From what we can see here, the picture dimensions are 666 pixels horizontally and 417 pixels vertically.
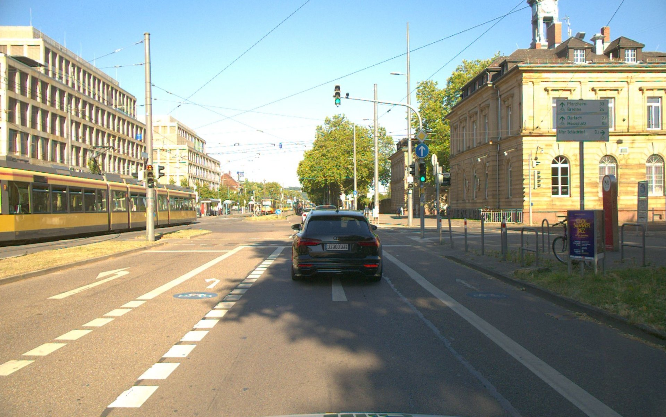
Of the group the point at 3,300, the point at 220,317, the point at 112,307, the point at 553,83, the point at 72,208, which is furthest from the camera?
the point at 553,83

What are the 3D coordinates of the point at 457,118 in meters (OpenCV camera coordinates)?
(11.51, -7.95, 54.05)

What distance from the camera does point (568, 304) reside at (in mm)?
8731

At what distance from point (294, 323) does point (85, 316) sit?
291 centimetres

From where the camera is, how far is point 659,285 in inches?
353

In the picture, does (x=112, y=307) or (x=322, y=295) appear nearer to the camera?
(x=112, y=307)

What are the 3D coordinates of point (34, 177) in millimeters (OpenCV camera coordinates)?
(-13022, -1130, 23988)

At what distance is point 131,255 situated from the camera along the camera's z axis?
17309 millimetres

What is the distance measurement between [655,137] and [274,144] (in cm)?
2641

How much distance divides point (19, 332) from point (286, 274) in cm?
661

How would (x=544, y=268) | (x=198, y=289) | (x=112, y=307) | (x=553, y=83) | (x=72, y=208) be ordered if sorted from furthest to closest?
(x=553, y=83) > (x=72, y=208) > (x=544, y=268) > (x=198, y=289) > (x=112, y=307)

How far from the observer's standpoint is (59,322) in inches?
288

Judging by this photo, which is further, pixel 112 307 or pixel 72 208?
pixel 72 208

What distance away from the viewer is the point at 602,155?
128 feet

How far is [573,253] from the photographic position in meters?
10.6

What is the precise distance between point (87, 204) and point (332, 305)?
2455 cm

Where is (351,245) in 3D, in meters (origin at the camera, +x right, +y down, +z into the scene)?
(0.25, 0.72, 10.57)

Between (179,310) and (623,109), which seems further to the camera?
(623,109)

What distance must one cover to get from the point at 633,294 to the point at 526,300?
5.26 feet

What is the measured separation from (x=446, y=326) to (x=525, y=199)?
33.6 m

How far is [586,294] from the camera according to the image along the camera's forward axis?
8651 millimetres

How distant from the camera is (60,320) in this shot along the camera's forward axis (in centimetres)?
751

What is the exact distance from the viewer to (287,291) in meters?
10.2
